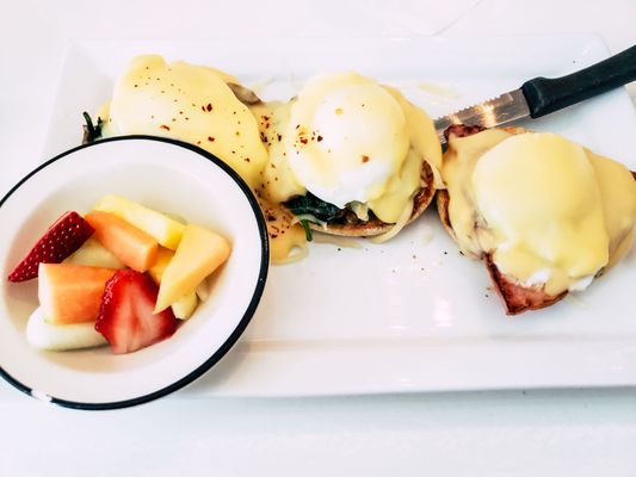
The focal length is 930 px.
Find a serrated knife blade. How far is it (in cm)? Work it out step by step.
Position in the image: (487, 112)
Opposite edges: (436, 127), (526, 103)
Span in pixels = √((526 - 436)² + (127 - 103)²) = 93 px
Actual span ≈ 5.2 cm
Distance = focal length × actual span / span in pixels = 930 × 5.2 / 93 = 52.0 cm
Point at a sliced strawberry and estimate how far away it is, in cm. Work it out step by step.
Position in the image: (54, 246)
Opposite edges: (10, 280), (85, 221)
Span in pixels = √((85 - 10)² + (280 - 221)²) = 95 px
Actual span ≈ 4.4 cm
Distance = focal length × actual span / span in pixels = 930 × 4.4 / 95 = 43.1 cm
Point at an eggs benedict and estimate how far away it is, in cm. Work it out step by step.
Position in the image: (350, 156)
Opposite edges: (252, 109), (440, 185)
Span in pixels = √((440 - 252)² + (185 - 109)²) = 203 px
Actual span ≈ 10.3 cm
Distance = focal length × actual span / span in pixels = 930 × 10.3 / 203 = 47.2 cm
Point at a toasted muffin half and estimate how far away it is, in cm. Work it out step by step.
Position in the image: (376, 223)
Opposite edges: (313, 229), (434, 189)
Span in pixels = √((434 - 313)² + (229 - 189)²) = 127 px
Actual span ≈ 6.7 cm
Distance = focal length × actual span / span in pixels = 930 × 6.7 / 127 = 49.1 cm
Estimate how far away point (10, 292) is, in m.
0.426
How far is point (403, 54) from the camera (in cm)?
54.1
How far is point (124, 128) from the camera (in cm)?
47.2
